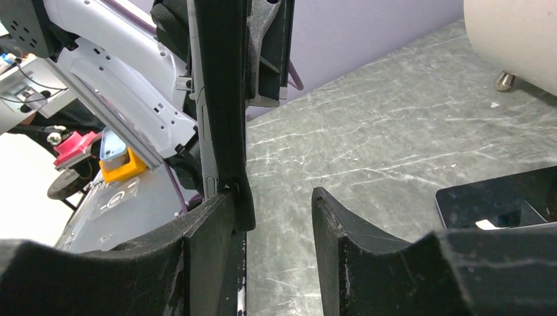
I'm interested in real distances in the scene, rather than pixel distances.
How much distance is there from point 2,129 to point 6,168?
2.081 metres

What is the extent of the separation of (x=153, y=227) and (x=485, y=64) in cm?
71.5

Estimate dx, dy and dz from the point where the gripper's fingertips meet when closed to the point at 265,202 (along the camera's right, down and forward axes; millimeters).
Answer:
(-27, 62, 355)

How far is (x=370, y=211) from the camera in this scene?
0.393 m

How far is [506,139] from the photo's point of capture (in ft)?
1.247

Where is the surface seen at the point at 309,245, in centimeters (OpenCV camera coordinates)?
(3.5, 12.4, 39.6)

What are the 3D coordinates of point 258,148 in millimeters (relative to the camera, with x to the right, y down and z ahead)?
(-57, -19, 648)

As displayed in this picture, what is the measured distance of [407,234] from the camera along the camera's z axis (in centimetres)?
34.5

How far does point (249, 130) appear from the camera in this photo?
0.735 m

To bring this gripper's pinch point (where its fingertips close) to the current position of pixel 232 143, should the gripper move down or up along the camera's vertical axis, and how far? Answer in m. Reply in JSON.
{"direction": "up", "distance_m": 0.024}

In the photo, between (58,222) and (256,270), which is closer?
(256,270)

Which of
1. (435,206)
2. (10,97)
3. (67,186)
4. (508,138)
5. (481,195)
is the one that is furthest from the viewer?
(67,186)

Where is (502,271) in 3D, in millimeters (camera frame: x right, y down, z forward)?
(24, 13, 31)

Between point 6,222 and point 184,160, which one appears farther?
point 6,222

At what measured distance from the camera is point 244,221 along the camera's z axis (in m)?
0.141

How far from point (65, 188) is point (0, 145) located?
4.716ft

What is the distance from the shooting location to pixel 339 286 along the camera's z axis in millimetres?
76

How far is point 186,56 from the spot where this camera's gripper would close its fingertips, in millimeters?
215

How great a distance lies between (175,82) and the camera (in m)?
0.325

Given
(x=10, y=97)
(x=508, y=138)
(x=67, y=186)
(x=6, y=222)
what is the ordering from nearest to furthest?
(x=508, y=138) < (x=10, y=97) < (x=67, y=186) < (x=6, y=222)

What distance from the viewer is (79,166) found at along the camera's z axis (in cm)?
132.7

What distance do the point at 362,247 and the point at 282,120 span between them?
630 millimetres

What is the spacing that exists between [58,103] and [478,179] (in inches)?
37.59

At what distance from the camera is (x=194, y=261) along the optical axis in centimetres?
8.4

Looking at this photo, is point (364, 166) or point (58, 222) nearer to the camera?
point (364, 166)

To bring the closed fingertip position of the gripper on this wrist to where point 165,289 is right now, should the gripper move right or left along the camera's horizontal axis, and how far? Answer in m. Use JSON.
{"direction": "left", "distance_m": 0.021}

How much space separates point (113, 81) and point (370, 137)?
0.412 metres
